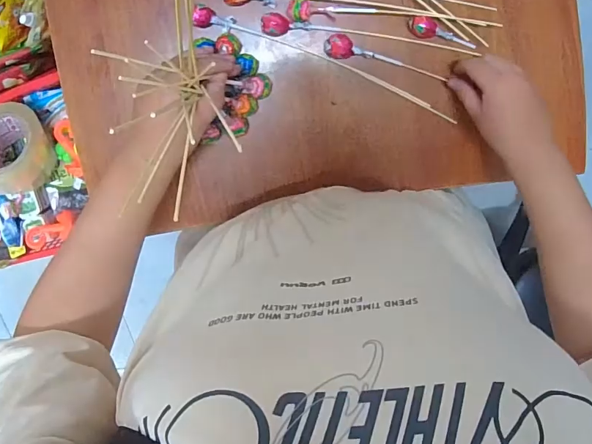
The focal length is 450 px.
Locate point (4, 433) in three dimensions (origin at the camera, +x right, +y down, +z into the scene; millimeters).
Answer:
(-162, 111, 190)

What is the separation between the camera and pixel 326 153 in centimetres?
47.6

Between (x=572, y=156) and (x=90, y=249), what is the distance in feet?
1.747

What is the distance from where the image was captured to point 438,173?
49.0cm

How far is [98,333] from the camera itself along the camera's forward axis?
0.337 m

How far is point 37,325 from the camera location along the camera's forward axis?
32.5 centimetres

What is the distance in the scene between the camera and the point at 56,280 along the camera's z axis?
13.30 inches

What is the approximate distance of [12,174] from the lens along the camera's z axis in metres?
0.501

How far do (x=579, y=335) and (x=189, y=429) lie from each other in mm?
325

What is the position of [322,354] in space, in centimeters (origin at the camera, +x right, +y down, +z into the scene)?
(1.1, 5.7, 18.7)

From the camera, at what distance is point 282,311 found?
22.4 cm

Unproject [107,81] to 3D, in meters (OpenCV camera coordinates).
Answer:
(-0.198, -0.156, 0.436)

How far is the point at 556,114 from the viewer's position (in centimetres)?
46.1

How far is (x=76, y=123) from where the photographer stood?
1.469 ft
